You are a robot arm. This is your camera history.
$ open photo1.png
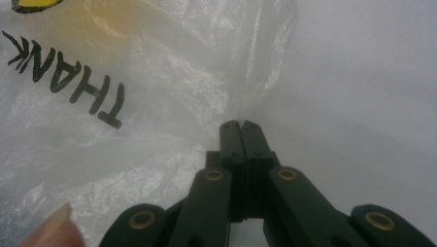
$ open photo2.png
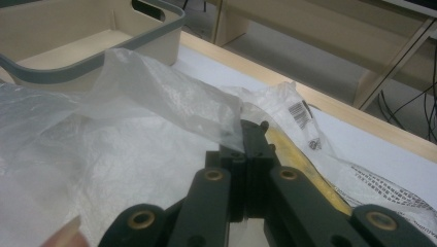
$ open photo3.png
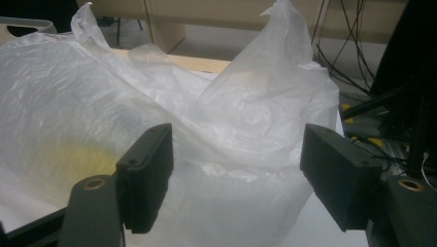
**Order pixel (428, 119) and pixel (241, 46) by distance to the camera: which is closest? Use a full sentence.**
Between pixel (428, 119) and pixel (241, 46), the lens is nearest to pixel (428, 119).

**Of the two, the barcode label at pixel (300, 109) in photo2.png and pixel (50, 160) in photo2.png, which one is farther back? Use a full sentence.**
Looking at the barcode label at pixel (300, 109) in photo2.png and pixel (50, 160) in photo2.png, the one further back is the barcode label at pixel (300, 109) in photo2.png.

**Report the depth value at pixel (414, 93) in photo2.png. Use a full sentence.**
The z-distance from the camera to pixel (414, 93) in photo2.png is 188.7 cm.

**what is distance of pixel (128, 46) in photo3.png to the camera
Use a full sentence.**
Relative to the camera, pixel (128, 46) in photo3.png sits at a depth of 216.1 cm.

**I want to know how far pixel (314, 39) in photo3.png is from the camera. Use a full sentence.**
Pixel (314, 39) in photo3.png has a depth from the camera of 151.5 cm.

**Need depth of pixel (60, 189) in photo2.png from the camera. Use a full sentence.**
Pixel (60, 189) in photo2.png is at a depth of 22.9 cm.

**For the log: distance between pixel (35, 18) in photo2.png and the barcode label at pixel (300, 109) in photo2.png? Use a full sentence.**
Pixel (35, 18) in photo2.png and the barcode label at pixel (300, 109) in photo2.png sit about 42.9 cm from each other.

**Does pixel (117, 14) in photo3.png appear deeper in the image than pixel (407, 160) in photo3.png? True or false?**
true

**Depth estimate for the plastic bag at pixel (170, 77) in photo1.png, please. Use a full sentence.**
The camera is separated from the plastic bag at pixel (170, 77) in photo1.png by 16.1 cm.

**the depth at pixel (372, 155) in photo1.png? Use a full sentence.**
The camera sees pixel (372, 155) in photo1.png at a depth of 12.4 cm.

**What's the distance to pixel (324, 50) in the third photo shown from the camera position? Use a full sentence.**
Relative to the camera, pixel (324, 50) in the third photo shown sits at a depth of 200.4 cm.

